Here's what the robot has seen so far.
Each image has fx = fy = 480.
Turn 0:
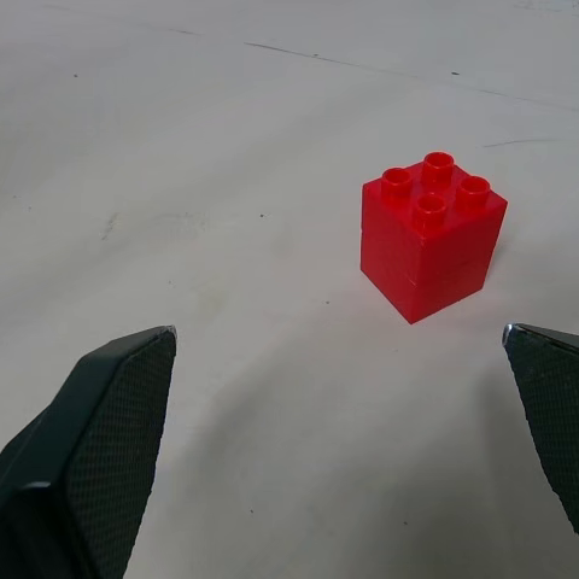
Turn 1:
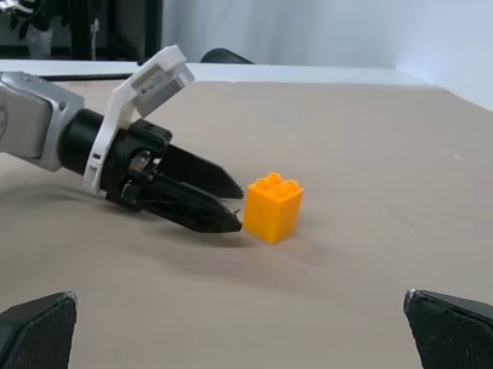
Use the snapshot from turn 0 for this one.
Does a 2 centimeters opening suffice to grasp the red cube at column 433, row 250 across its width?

Nope

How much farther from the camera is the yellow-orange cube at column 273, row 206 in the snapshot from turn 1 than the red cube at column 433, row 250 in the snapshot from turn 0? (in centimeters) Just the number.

22

